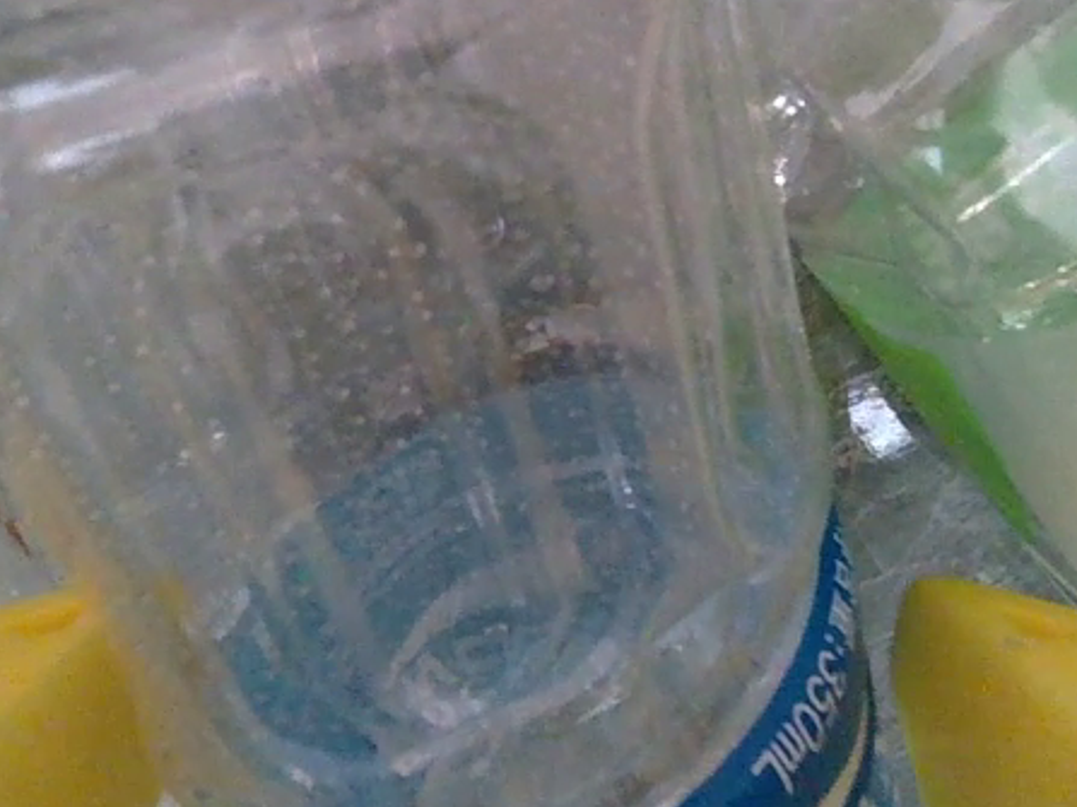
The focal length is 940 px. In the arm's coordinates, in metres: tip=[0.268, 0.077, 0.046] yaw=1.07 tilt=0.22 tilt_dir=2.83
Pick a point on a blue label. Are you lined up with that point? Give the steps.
Blue label: pixel (822, 731)
Going straight down, the gripper lands at: (553, 472)
Gap right in the picture ~ 0.026 m
Gap up in the picture ~ -0.008 m
Picture right, in the arm's axes = (cos(yaw), sin(yaw)) = (cos(1.07), sin(1.07)) = (0.480, 0.877)
Picture up, in the arm's axes = (-sin(yaw), cos(yaw)) = (-0.877, 0.480)
Move = gap right * picture right + gap up * picture up = 0.026 * (0.480, 0.877) + (-0.008) * (-0.877, 0.480) = (0.019, 0.019) m
Goal = tip + move = (0.268, 0.077) + (0.019, 0.019) = (0.287, 0.096) m
Length of the move = sqrt(0.019**2 + 0.019**2) = 0.027 m
Lined up (within 0.02 m)? 0.027 >= 0.02, so no
